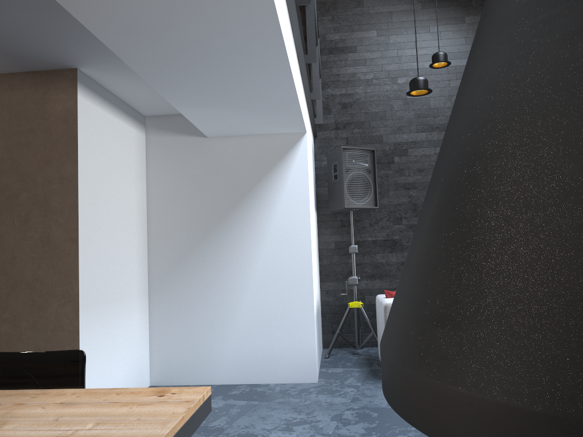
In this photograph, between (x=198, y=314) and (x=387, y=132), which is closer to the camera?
(x=198, y=314)

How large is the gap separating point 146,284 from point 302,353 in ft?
5.05

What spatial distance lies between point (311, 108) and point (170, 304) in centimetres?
231

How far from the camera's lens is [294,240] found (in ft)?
14.9

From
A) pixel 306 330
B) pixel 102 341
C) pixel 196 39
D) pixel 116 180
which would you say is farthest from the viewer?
pixel 306 330

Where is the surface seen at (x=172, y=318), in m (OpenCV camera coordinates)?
(-1.09, 0.92, 4.60)

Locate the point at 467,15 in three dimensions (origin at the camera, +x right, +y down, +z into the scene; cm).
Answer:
(215, -247, 617)

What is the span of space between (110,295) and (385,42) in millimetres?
4437

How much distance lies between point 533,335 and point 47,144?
3.56 m

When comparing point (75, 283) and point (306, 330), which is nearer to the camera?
point (75, 283)

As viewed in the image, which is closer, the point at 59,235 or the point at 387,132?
the point at 59,235

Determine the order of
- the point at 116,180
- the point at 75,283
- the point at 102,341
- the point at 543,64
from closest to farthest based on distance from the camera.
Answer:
the point at 543,64
the point at 75,283
the point at 102,341
the point at 116,180

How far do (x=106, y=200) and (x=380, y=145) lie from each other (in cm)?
346

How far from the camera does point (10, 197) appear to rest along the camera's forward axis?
11.5 feet

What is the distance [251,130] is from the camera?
175 inches

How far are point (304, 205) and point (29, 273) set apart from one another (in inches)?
89.1

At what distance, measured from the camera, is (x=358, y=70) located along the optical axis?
6.24 m

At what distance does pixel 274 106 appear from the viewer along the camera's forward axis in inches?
149

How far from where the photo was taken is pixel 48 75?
3531 millimetres

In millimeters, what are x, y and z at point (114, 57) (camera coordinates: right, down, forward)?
(-1183, -1066, 3368)

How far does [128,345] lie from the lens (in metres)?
4.16

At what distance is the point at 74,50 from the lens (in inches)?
127

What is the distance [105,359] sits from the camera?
374cm
